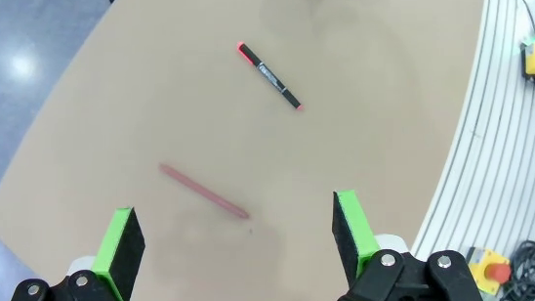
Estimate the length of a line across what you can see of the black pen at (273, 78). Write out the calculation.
Physical span ≈ 13.7 cm
Opposite edges: (238, 43), (302, 108)
Apparent span = √((302 − 238)² + (108 − 43)²) = 91 px
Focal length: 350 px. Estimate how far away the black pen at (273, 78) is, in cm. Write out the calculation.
Depth = focal length × physical span / apparent span = 350 × 13.7 / 91 = 52.7 cm
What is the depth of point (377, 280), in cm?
8.5
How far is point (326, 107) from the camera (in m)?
0.506
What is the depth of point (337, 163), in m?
0.482
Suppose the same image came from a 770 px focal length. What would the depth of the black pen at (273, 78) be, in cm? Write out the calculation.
Depth = focal length × physical span / apparent span = 770 × 13.7 / 91 = 115.9 cm
